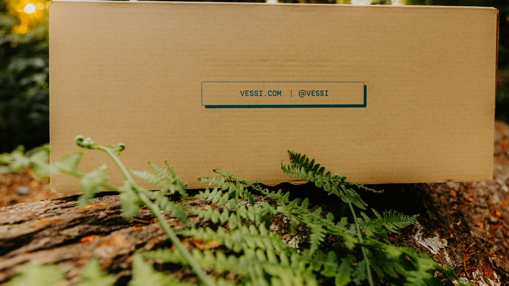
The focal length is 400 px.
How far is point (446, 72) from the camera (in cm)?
30.4
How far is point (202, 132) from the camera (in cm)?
29.5
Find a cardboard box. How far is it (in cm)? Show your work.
Position in the image: (278, 87)
Endpoints: (53, 80), (492, 94)
Apparent size = sqrt((492 - 53)**2 + (94 - 80)**2) = 439 px
Physical size ~ 32.5 cm
Distance = focal length * physical size / apparent size = 400 * 32.5 / 439 = 29.6 cm
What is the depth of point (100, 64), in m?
0.28
